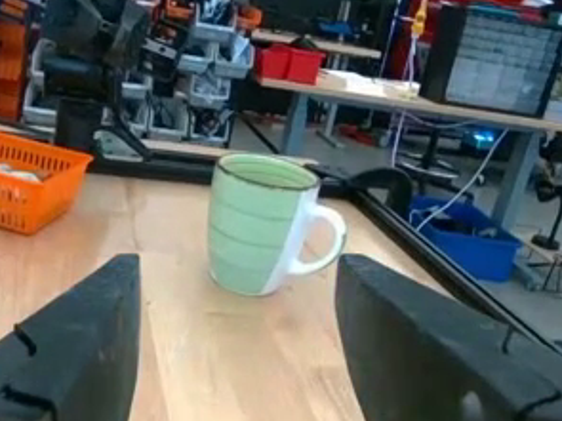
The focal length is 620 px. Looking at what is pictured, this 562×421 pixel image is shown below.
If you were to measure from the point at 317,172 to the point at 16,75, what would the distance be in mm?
1991

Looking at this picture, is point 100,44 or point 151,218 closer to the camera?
point 100,44

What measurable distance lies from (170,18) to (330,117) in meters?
2.60

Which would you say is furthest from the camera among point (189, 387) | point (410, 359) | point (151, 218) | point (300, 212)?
point (151, 218)

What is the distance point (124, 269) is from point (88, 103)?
65.1 cm

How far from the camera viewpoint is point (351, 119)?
4872mm

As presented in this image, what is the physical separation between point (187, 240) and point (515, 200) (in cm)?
274.3

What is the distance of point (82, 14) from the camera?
0.50 metres

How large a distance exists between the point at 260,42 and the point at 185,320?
204.2 cm

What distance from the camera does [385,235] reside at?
0.74 meters

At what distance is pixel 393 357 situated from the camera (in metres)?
0.09

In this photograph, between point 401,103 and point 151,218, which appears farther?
point 401,103

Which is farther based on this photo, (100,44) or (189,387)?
(100,44)

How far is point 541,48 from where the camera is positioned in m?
2.58

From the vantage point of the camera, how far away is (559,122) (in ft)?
8.89

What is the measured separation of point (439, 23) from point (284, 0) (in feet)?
6.94

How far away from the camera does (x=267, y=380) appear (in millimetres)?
422

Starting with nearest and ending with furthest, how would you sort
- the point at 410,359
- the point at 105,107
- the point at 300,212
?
the point at 410,359, the point at 300,212, the point at 105,107

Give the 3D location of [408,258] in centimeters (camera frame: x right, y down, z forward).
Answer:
(13.2, 5.0, 69.6)

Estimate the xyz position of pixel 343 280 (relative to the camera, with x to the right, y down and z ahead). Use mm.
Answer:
(10, 12, 106)

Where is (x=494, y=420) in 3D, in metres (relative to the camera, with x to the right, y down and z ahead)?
(0.021, 0.021, 0.068)

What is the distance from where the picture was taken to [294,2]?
4395mm

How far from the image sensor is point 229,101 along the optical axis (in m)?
2.30
